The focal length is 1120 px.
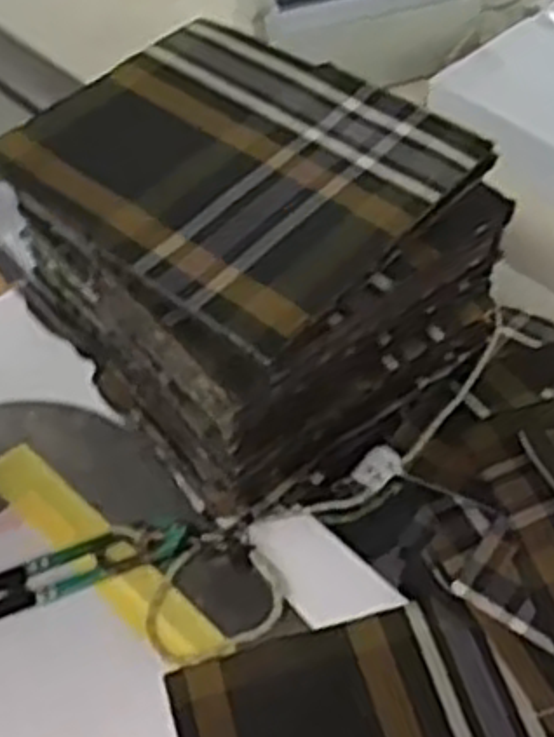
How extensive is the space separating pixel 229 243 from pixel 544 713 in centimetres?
22.1

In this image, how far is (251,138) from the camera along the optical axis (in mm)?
480

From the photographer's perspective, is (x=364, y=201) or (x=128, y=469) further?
(x=128, y=469)

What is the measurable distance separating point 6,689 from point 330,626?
5.18 inches

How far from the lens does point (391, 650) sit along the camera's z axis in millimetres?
459

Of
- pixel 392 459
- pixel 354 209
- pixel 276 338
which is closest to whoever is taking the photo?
pixel 276 338

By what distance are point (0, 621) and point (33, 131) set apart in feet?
0.679

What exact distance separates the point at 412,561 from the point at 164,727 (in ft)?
0.407

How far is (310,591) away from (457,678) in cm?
6.9

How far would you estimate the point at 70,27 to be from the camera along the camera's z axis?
872mm

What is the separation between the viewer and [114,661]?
45.6cm

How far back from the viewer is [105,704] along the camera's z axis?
445mm

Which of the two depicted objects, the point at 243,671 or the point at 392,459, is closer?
the point at 243,671

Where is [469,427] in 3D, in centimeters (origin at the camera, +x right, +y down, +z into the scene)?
(8.9, 2.7, 52.0)

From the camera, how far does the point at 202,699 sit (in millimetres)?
444

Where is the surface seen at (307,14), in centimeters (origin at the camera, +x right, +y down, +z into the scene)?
(2.1, -23.9, 75.0)

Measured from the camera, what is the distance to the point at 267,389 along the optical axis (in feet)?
1.381

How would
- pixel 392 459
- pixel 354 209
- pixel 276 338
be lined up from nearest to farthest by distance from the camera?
pixel 276 338
pixel 354 209
pixel 392 459

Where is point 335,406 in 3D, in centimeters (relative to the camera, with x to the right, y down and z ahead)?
(2.5, 1.6, 47.7)

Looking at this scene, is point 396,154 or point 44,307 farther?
point 44,307

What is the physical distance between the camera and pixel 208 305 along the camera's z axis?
0.421 meters

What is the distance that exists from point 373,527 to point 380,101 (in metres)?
0.189

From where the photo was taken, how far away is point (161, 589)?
47.6 centimetres
